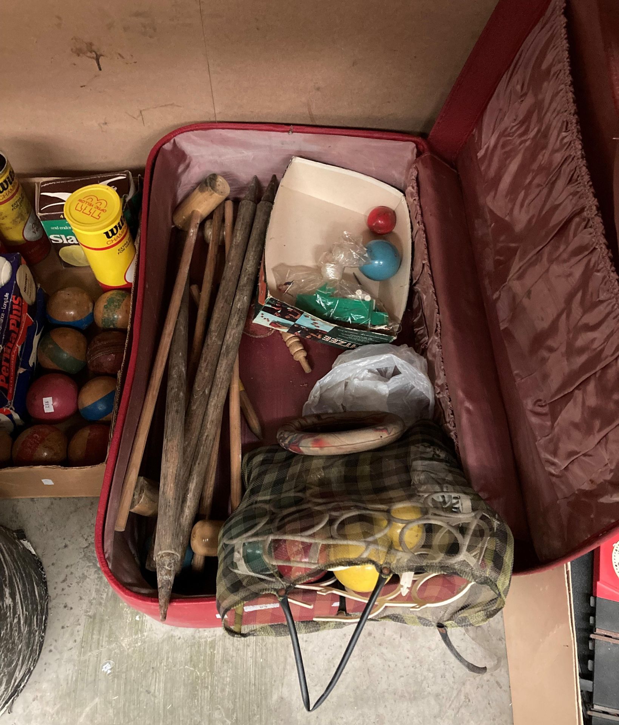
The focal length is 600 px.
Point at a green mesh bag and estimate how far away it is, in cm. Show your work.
Pixel: (367, 534)
Edges: (219, 556), (510, 532)
Apparent size = sqrt((510 - 219)^2 + (556 - 532)^2) = 292 px
Actual size: about 40.7 cm
Distance from the camera = focal length * actual size / apparent size = 600 * 40.7 / 292 = 83.6 cm
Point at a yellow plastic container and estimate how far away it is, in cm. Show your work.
Pixel: (103, 234)
Edges: (84, 186), (125, 288)
Apparent size = sqrt((125 - 84)^2 + (288 - 186)^2) = 110 px
Actual size: about 19.0 cm
Distance from the camera = focal length * actual size / apparent size = 600 * 19.0 / 110 = 103.6 cm
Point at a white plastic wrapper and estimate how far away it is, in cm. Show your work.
Pixel: (375, 383)
Edges: (312, 389), (429, 380)
Apparent size = sqrt((429 - 312)^2 + (389 - 380)^2) = 117 px
Actual size: about 21.0 cm
Distance from the camera = focal length * actual size / apparent size = 600 * 21.0 / 117 = 107.7 cm
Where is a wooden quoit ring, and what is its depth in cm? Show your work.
Pixel: (340, 433)
Edges: (278, 438), (405, 427)
Apparent size = sqrt((405 - 278)^2 + (438 - 427)^2) = 127 px
Actual size: about 19.8 cm
Distance from the camera = focal length * actual size / apparent size = 600 * 19.8 / 127 = 93.5 cm
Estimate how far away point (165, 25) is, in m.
0.96
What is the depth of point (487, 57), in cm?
100.5
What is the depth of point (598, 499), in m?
0.78
